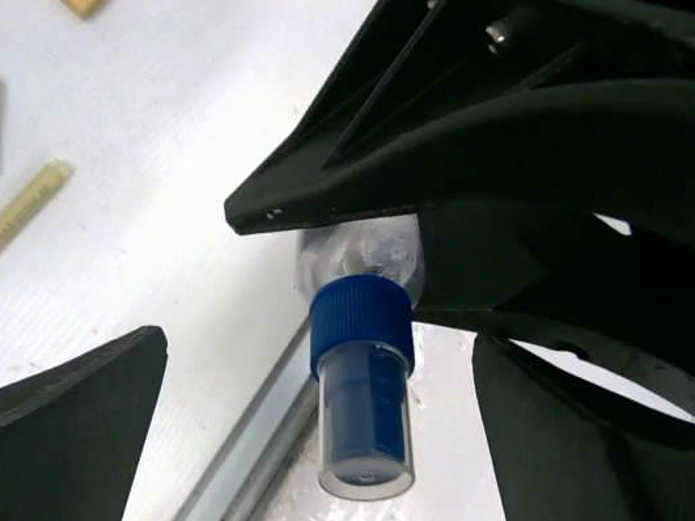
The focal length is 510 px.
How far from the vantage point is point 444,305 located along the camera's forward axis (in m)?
0.126

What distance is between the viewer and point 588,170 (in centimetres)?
6.7

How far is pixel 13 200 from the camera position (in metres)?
0.262

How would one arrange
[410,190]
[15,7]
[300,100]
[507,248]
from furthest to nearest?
[300,100]
[15,7]
[507,248]
[410,190]

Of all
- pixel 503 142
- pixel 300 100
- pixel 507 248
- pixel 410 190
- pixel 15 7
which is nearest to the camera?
pixel 503 142

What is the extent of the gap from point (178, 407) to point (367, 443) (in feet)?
0.850

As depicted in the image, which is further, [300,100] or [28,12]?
[300,100]

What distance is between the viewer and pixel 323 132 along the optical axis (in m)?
0.127

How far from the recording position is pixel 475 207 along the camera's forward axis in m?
0.137

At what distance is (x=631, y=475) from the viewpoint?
7.0 centimetres

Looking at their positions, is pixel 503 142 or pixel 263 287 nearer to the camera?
pixel 503 142

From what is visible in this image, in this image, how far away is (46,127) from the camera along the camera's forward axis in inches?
10.97

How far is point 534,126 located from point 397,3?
70 mm

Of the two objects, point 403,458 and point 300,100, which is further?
point 300,100

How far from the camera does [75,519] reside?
3.80 inches

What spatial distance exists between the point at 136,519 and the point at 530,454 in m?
0.275

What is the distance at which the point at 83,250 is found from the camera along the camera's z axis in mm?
285

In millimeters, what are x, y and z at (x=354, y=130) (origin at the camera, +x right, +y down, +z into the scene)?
(1, -28, 112)

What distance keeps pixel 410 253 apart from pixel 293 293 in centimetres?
24.0

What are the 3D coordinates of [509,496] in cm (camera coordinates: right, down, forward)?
(3.8, 5.5, 11.8)

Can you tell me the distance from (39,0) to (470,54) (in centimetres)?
27.8

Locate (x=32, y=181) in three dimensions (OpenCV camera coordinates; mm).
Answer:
(-168, -42, 268)
